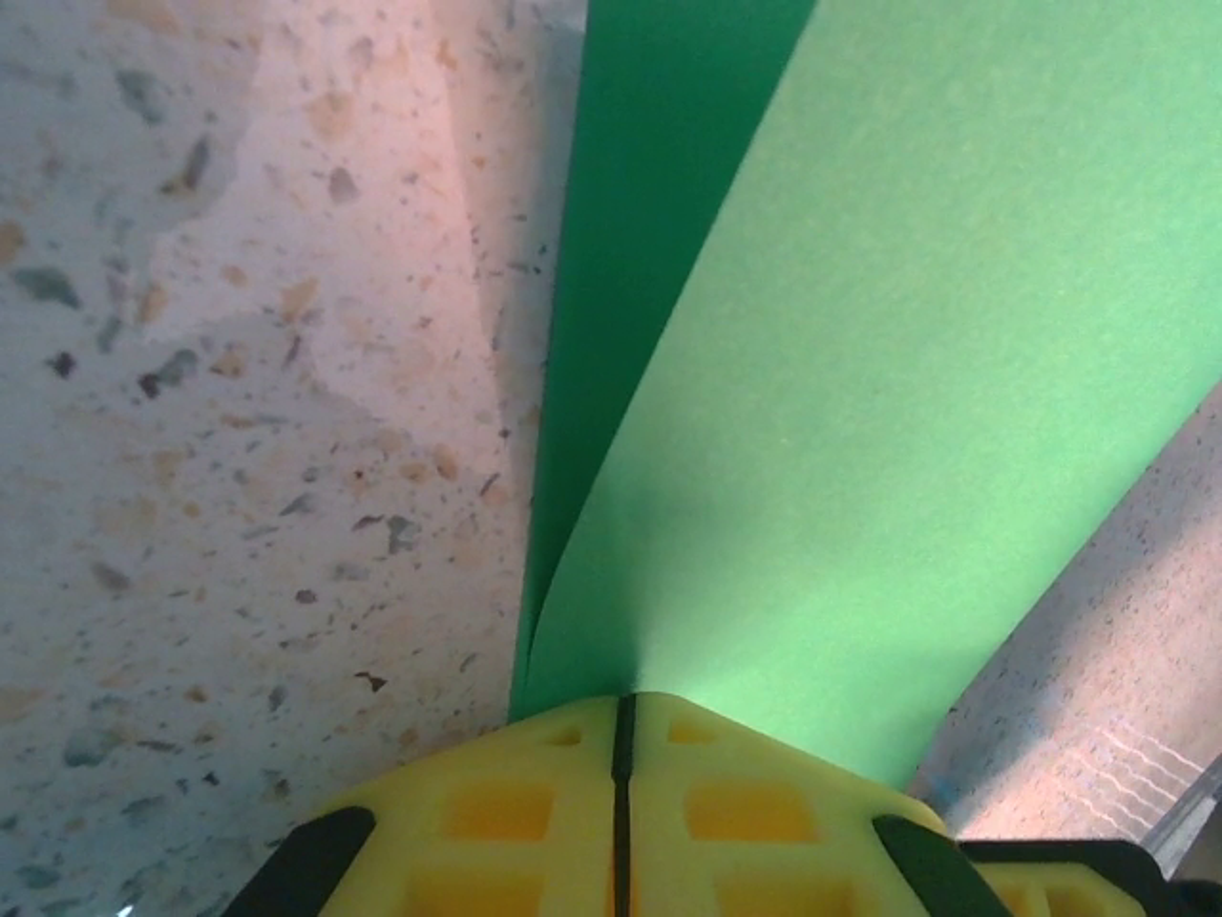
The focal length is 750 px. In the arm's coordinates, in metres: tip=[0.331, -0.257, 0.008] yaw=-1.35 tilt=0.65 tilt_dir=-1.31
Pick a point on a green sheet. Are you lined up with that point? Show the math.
Green sheet: pixel (944, 329)
Going straight down, the gripper lands at: (616, 726)
Error right in the picture ≈ 0.056 m
Error up in the picture ≈ 0.042 m
Picture right, in the arm's axes = (cos(yaw), sin(yaw)) = (cos(-1.35), sin(-1.35)) = (0.219, -0.976)
Picture up, in the arm's axes = (-sin(yaw), cos(yaw)) = (0.976, 0.219)
Move = error right × picture right + error up × picture up = 0.056 × (0.219, -0.976) + 0.042 × (0.976, 0.219) = (0.053, -0.045) m
Goal = tip + move = (0.331, -0.257) + (0.053, -0.045) = (0.384, -0.302) m
Length of the move = √(0.053² + (-0.045)²) = 0.070 m
Lined up (within 0.02 m)? 0.070 ≥ 0.02, so no
